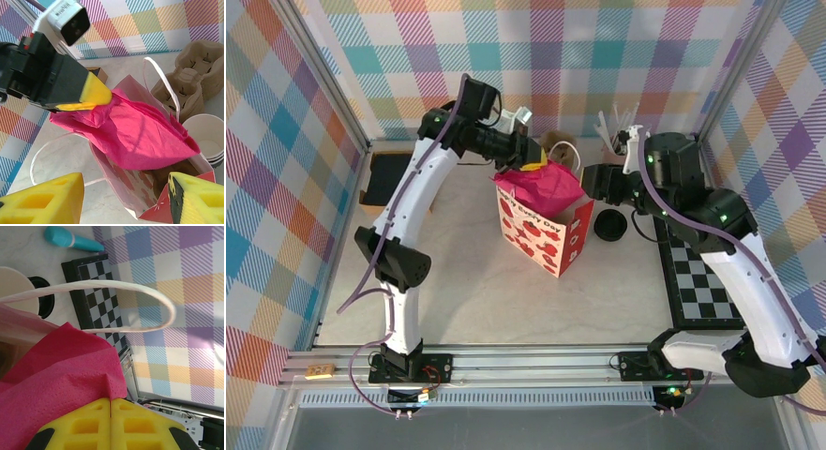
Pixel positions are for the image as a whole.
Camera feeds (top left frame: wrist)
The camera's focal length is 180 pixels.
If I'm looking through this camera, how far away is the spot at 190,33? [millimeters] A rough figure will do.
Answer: around 590 mm
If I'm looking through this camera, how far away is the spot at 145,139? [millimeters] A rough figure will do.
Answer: around 225 mm
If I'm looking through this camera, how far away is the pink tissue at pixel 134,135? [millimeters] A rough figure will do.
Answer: around 228 mm
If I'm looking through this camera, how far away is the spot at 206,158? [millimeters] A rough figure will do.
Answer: around 309 mm
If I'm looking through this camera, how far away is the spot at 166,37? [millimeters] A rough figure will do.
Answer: around 642 mm
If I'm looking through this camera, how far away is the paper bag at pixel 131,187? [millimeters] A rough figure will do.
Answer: around 275 mm
